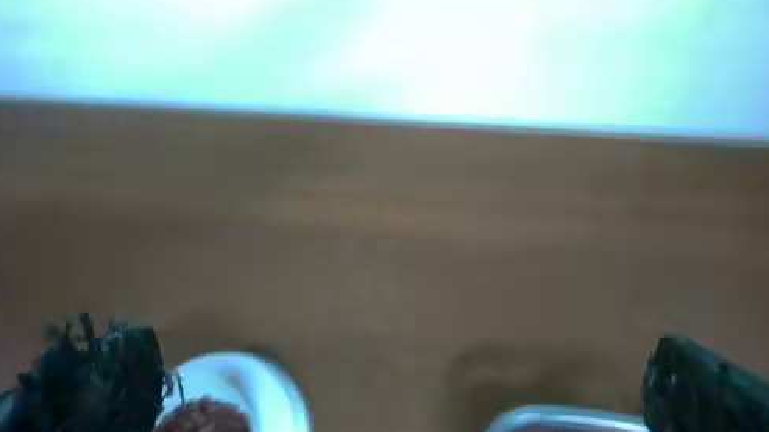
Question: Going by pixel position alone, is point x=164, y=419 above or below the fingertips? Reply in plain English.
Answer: In the image, point x=164, y=419 is below the fingertips.

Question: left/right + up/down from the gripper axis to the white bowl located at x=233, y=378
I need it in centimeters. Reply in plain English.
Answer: It's 15.2cm to the left and 26.8cm down in the gripper's frame.

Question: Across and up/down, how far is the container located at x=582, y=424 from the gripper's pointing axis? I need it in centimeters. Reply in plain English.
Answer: The in-plane displacement from the gripper axis to the container located at x=582, y=424 amounts to 12.2cm to the right and 24.6cm down.

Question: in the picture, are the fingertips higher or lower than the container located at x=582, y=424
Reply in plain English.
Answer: The fingertips are higher in the picture.

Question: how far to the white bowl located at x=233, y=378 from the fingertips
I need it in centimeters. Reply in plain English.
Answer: Distance from the fingertips to the white bowl located at x=233, y=378: 39.2cm.

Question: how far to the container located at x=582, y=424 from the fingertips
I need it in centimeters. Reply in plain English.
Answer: Distance from the fingertips to the container located at x=582, y=424: 32.9cm.

